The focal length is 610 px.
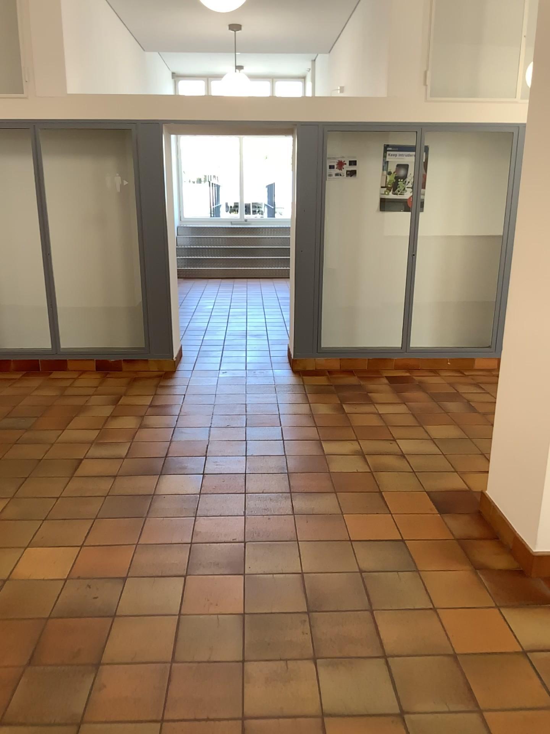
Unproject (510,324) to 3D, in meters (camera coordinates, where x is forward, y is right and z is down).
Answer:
(2.81, 1.09, -0.16)

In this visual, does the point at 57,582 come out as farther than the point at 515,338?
No

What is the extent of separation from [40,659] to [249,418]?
2.48 meters

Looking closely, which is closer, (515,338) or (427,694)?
(427,694)

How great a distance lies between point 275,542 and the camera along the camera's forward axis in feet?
9.42

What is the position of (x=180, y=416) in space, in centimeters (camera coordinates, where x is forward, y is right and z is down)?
(450, -69, 42)

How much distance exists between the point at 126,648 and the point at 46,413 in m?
2.67

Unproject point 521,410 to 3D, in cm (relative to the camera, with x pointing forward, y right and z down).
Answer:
(272, 110, 23)

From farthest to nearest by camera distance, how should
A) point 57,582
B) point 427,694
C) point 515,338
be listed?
point 515,338
point 57,582
point 427,694

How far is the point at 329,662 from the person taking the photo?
2139 mm

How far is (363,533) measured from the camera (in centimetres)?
295

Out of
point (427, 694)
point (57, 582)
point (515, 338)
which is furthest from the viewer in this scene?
point (515, 338)

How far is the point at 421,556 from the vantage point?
9.05 ft

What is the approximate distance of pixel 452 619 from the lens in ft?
7.72

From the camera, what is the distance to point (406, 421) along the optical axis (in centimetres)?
439

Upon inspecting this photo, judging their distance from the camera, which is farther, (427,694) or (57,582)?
(57,582)

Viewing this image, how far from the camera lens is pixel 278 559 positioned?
2736 millimetres

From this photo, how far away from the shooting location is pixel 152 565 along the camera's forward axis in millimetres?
2684

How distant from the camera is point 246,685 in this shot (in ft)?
6.69

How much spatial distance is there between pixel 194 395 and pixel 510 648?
10.5 feet

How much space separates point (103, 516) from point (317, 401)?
2157 millimetres

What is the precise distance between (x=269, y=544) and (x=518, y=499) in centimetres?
116

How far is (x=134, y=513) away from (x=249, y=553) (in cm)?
70
